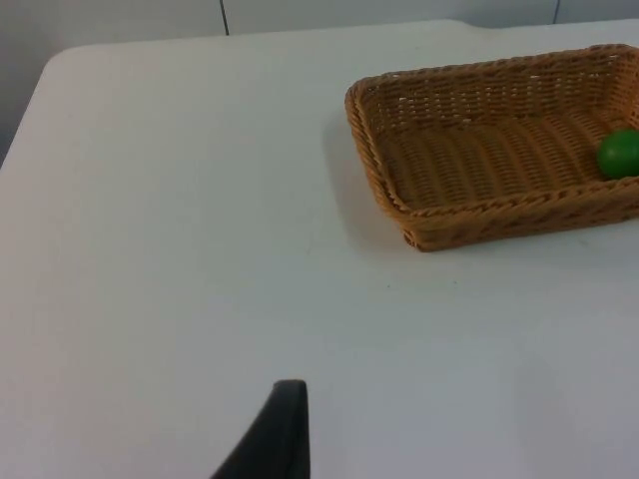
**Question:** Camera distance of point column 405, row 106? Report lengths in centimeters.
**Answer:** approx. 59.3 centimeters

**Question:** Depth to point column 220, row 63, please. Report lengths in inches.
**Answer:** approx. 28.5 inches

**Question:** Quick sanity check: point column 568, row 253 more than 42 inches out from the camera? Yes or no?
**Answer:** no

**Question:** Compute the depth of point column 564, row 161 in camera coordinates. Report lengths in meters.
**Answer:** approx. 0.571 meters

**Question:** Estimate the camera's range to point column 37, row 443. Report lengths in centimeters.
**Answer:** approx. 42.0 centimeters

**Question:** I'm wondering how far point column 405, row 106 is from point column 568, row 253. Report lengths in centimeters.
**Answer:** approx. 20.5 centimeters

